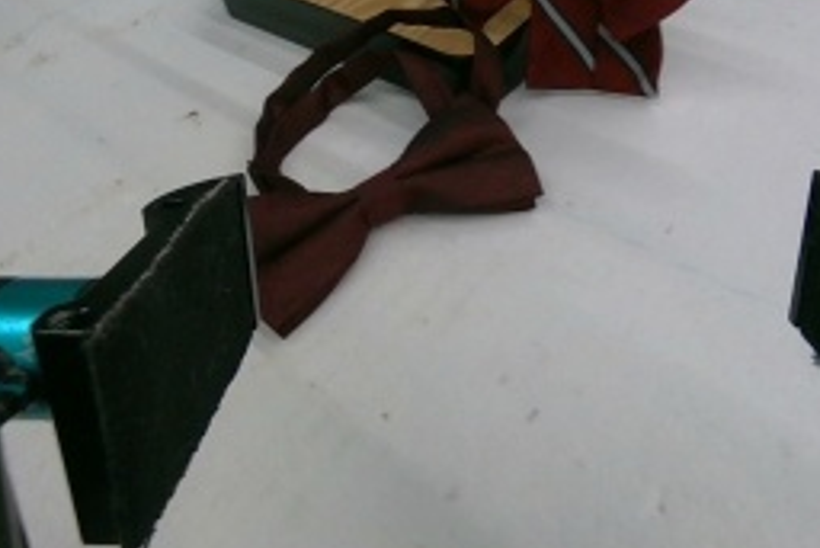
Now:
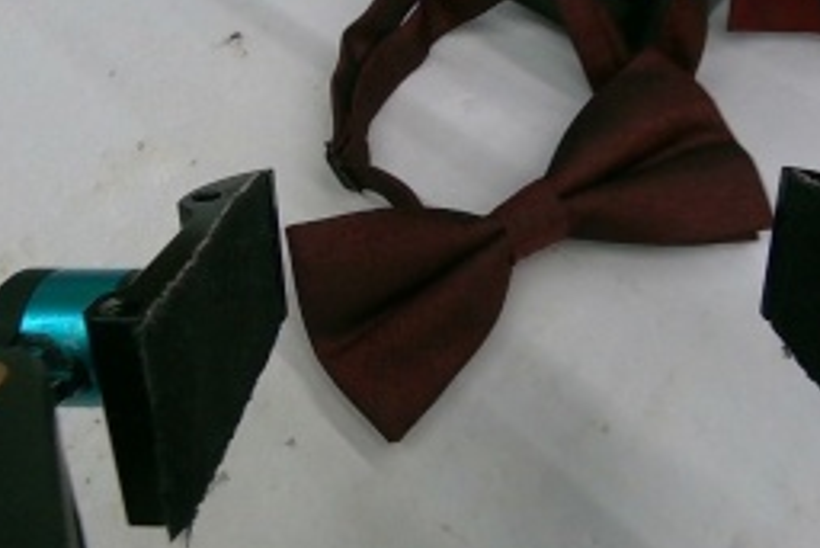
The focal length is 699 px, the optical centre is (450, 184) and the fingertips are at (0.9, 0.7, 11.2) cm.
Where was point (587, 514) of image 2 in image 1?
[407, 371]
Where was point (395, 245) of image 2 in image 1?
[287, 209]
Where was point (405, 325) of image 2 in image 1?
[291, 259]
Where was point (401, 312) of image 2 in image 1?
[289, 252]
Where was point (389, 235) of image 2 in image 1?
[283, 204]
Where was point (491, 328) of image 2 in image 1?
[352, 264]
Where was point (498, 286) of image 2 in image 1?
[356, 236]
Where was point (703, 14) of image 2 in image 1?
[505, 76]
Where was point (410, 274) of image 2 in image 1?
[295, 227]
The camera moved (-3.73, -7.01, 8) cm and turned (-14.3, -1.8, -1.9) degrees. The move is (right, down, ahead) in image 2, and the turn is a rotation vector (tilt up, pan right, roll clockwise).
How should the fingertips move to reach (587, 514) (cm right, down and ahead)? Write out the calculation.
In image 1: (407, 371)
Lens distortion: small
Corrected for the turn = (407, 371) rotated by (14.3, 1.8, 1.9) degrees = (427, 191)
Parallax in y = 191 − 514 = -323 px
Pixels from centre = 191 − 184 = 7 px
Depth = (focal length × move down − pixels from centre × move ahead) ÷ parallax = (699 × (-7.01) − 7 × 8) ÷ (-323) = (-4899.99 − 56) ÷ (-323) = -4955.99 ÷ (-323) = 15.3 cm
Right of the camera = (x − centre x) × depth ÷ focal length = (587 − 450) × 15.3 ÷ 699 = 3.0 cm
Down from the camera = (y − centre y) × depth ÷ focal length = (514 − 184) × 15.3 ÷ 699 = 7.2 cm
Offset = (right, down, depth) − fingertips = (3.0, 7.2, 15.3) − (0.9, 0.7, 11.2) = (2.1, 6.5, 4.1) cm
Is that point where the fingertips would close? no
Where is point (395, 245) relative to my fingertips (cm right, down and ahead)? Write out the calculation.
In image 1: (287, 209)
Lens distortion: small
Corrected for the turn = (287, 209) rotated by (14.3, 1.8, 1.9) degrees = (309, 27)
Parallax in y = 27 − 245 = -218 px
Pixels from centre = 27 − 184 = -157 px
Depth = (focal length × move down − pixels from centre × move ahead) ÷ parallax = (699 × (-7.01) − (-157) × 8) ÷ (-218) = (-4899.99 − (-1256)) ÷ (-218) = -3643.99 ÷ (-218) = 16.7 cm
Right of the camera = (x − centre x) × depth ÷ focal length = (395 − 450) × 16.7 ÷ 699 = -1.3 cm
Down from the camera = (y − centre y) × depth ÷ focal length = (245 − 184) × 16.7 ÷ 699 = 1.5 cm
Offset = (right, down, depth) − fingertips = (-1.3, 1.5, 16.7) − (0.9, 0.7, 11.2) = (-2.2, 0.8, 5.5) cm
Is that point where the fingertips would close? no
